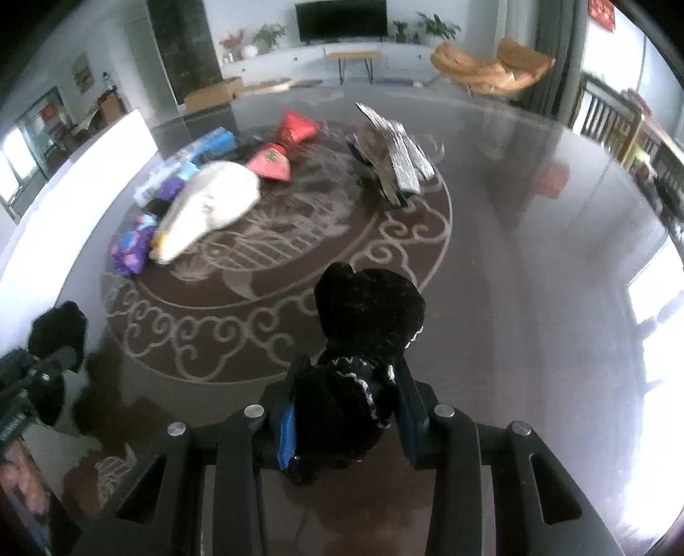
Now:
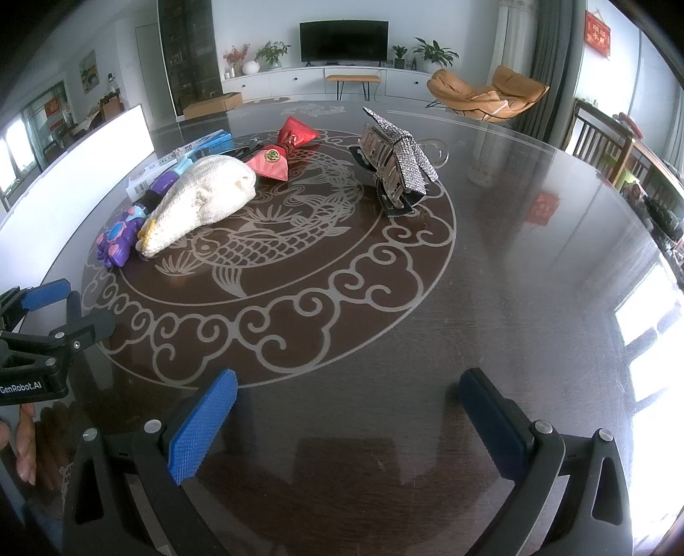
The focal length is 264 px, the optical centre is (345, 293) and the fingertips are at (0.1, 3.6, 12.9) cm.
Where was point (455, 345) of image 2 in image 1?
[443, 339]
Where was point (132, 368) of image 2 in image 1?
[158, 368]
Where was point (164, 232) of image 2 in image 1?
[176, 240]
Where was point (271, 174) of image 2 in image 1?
[272, 174]
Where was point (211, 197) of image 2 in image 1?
[216, 204]
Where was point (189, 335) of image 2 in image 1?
[207, 336]
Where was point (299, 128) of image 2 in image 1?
[297, 122]
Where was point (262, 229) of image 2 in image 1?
[267, 231]
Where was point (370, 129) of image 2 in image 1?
[364, 126]
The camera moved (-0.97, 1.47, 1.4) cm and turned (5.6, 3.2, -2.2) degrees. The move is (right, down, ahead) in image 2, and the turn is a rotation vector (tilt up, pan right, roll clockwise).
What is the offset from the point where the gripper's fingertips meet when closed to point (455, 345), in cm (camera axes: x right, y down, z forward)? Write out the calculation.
Match in image 1: (443, 339)
Lens distortion: small
With the camera's turn undone = (443, 339) rotated by (-5.6, -3.2, 2.2) degrees = (426, 368)
Shift in x = 426 - 455 = -29 px
Pixels from centre = 426 - 345 = 81 px
Depth = (focal length × move right - pixels from centre × move ahead) / shift = (264 × (-0.97) - 81 × 1.4) / (-29) = (-256.08 - 113.4) / (-29) = -369.48 / (-29) = 12.7 cm
Right of the camera ≈ 5.7 cm
Down from the camera ≈ 2.7 cm
From the fingertips = (right, down, depth) - fingertips = (5.7, 2.7, 12.7) - (0.1, 3.6, 12.9) = (5.6, -0.9, -0.2) cm
Between the fingers? no
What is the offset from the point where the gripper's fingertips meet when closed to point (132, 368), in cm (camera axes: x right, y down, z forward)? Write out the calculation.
Match in image 1: (158, 368)
Lens distortion: too large to triangulate
Depth ≈ 11.3 cm
Right of the camera ≈ -12.5 cm
Down from the camera ≈ 4.4 cm
From the fingertips = (right, down, depth) - fingertips = (-12.5, 4.4, 11.3) - (0.1, 3.6, 12.9) = (-12.6, 0.8, -1.6) cm
Between the fingers? no
